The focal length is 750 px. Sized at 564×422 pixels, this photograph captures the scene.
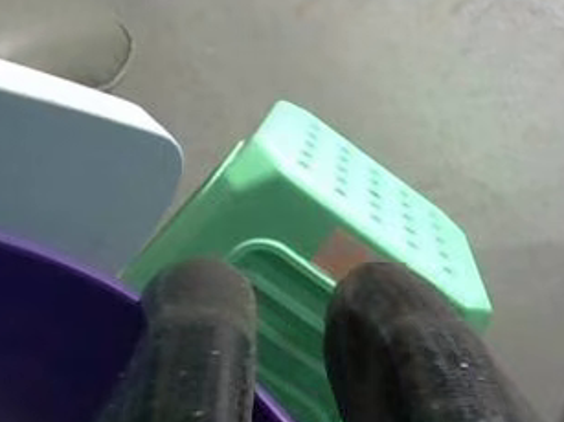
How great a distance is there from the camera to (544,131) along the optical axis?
0.876 metres

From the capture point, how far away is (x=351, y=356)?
82mm

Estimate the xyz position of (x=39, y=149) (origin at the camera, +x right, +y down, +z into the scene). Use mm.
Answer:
(-97, -24, 293)

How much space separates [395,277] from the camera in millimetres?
89

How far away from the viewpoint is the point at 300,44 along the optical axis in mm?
931

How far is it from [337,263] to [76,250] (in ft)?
1.017

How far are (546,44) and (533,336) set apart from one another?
341 millimetres

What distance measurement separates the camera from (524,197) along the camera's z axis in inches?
35.04

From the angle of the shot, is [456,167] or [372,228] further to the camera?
[456,167]

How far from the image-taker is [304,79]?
3.069 feet

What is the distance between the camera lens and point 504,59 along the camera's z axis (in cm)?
87.6

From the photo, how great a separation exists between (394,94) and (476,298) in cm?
33.0

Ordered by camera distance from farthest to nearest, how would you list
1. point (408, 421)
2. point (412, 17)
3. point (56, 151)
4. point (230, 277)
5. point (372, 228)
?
point (412, 17) > point (372, 228) > point (56, 151) > point (230, 277) > point (408, 421)

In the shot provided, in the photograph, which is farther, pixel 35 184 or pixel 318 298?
pixel 318 298

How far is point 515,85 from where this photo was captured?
87.7 centimetres

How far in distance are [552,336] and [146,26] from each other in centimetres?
64.1

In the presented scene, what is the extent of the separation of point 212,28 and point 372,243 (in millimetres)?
460

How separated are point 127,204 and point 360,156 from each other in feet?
1.583

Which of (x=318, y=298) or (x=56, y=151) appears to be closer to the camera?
(x=56, y=151)

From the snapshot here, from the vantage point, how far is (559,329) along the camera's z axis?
902 millimetres

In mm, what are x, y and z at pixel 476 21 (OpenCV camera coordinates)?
(223, -217, 878)

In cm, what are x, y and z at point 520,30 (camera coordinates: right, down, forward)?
(26.9, -20.4, 86.8)

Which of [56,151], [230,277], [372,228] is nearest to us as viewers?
[230,277]
